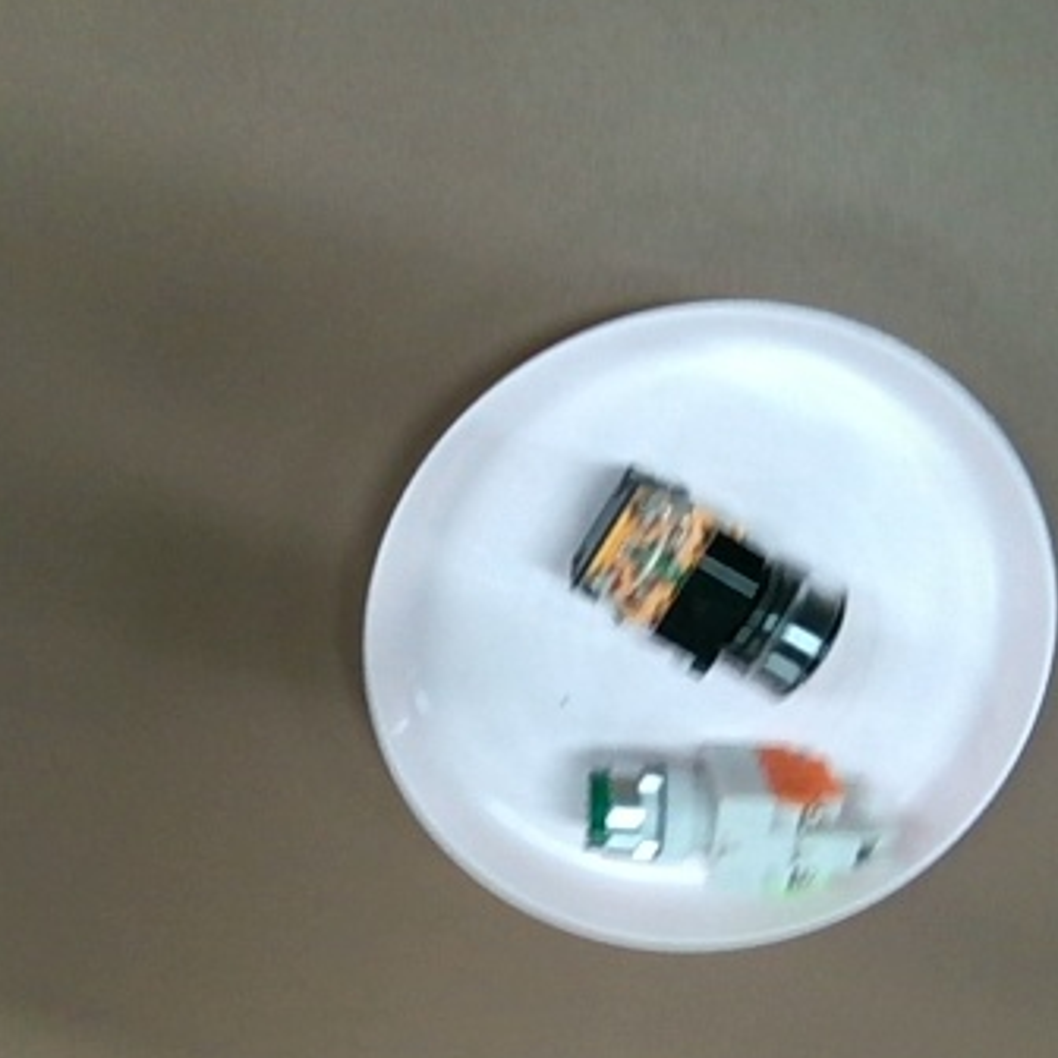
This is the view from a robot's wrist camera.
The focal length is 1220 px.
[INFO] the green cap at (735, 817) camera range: 33 cm
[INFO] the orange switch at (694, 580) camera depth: 31 cm
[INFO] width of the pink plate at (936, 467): 19 cm
